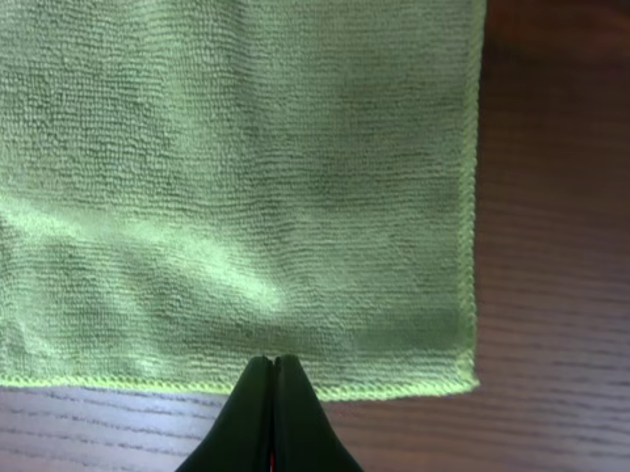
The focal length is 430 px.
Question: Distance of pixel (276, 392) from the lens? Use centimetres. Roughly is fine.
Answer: 7 centimetres

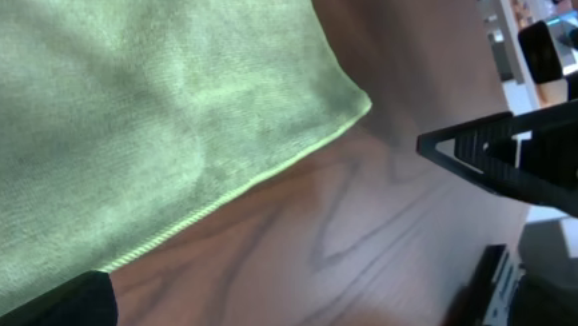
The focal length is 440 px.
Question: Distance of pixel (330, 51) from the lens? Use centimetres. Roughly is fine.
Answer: 34 centimetres

